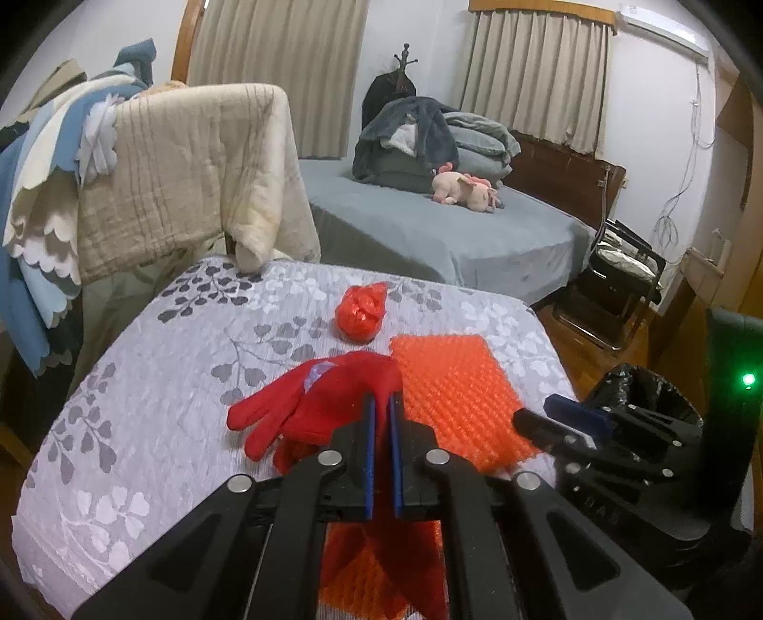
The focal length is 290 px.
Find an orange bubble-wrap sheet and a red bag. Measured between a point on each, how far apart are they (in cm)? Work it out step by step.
Orange bubble-wrap sheet: pixel (457, 390), depth: about 19.9 cm
Red bag: pixel (361, 311), depth: about 31.1 cm
Gap in the image plane: about 9.6 cm
Depth gap = 31.1 - 19.9 = 11.2 cm
Straight-line distance = sqrt(gap in the image plane^2 + depth gap^2) = sqrt(9.6^2 + 11.2^2) = 14.8 cm
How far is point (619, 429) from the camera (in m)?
0.131
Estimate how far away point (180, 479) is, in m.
0.164
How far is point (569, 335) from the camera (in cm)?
134.2
